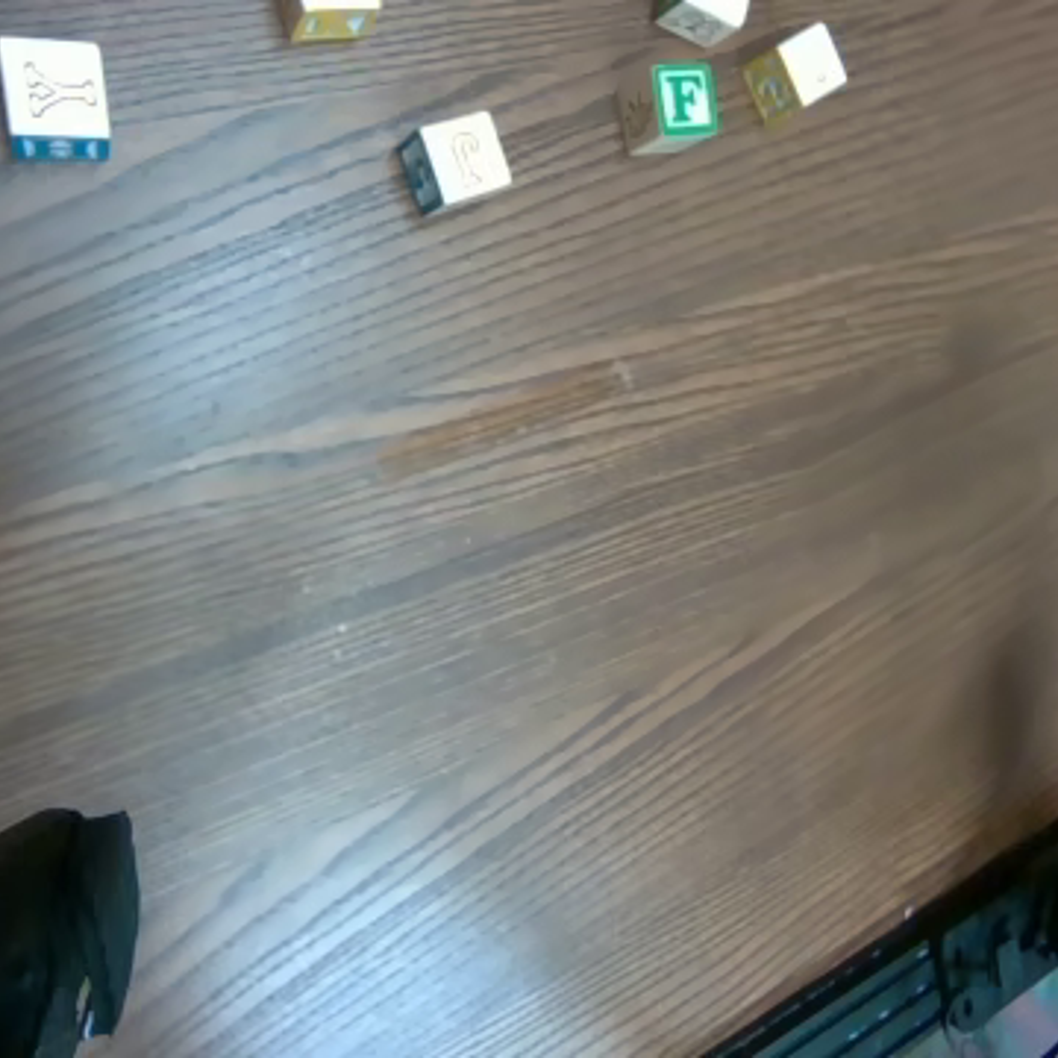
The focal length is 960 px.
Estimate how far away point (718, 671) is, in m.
0.481
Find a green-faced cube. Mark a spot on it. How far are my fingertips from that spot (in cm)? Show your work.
Where the fingertips would meet: at (558, 869), depth ≈ 9.5 cm
Green-faced cube: at (671, 92), depth ≈ 40.6 cm
Ahead = object depth − fingertip depth = 40.6 − 9.5 = 31.1 cm
Right of the fingertips ≈ 4.5 cm
Down from the fingertips ≈ -22.1 cm
Distance = √(ahead² + right² + down²) = √(31.1² + 4.5² + (-22.1)²) = 38.4 cm
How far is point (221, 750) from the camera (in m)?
0.379
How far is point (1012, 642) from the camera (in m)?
0.573
